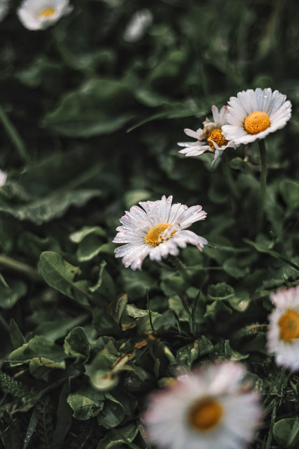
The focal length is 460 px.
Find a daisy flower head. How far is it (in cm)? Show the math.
Location: (157, 231)
Edges: (114, 249), (205, 213)
Span in the image = sqrt((205 - 114)^2 + (249 - 213)^2) = 98 px
Actual span ≈ 2.4 cm
Depth = focal length * actual span / span in the image = 460 * 2.4 / 98 = 11.3 cm
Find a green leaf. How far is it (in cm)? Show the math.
Location: (92, 109)
Edges: (45, 125), (130, 94)
Span in the image = sqrt((130 - 45)^2 + (125 - 94)^2) = 90 px
Actual span ≈ 3.7 cm
Depth = focal length * actual span / span in the image = 460 * 3.7 / 90 = 18.9 cm
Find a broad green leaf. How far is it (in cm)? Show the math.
Location: (38, 350)
Edges: (10, 353), (62, 349)
Span in the image = sqrt((62 - 10)^2 + (353 - 349)^2) = 52 px
Actual span ≈ 1.5 cm
Depth = focal length * actual span / span in the image = 460 * 1.5 / 52 = 13.3 cm
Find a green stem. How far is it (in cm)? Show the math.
Location: (262, 177)
Edges: (261, 226), (262, 138)
Span in the image = sqrt((262 - 261)^2 + (226 - 138)^2) = 88 px
Actual span ≈ 2.5 cm
Depth = focal length * actual span / span in the image = 460 * 2.5 / 88 = 13.1 cm
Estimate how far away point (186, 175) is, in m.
0.165
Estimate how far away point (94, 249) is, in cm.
14.6
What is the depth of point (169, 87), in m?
0.187
